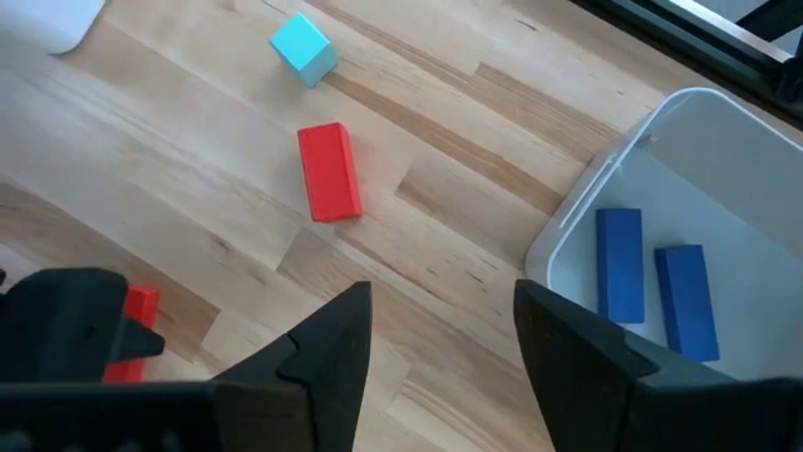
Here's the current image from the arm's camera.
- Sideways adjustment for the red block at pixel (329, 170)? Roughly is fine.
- left 6 centimeters
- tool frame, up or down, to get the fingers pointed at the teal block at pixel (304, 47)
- up
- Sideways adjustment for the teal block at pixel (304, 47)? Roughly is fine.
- left 8 centimeters
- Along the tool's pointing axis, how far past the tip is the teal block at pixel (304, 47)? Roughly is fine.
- 19 centimeters
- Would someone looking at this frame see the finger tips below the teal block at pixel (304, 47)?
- yes
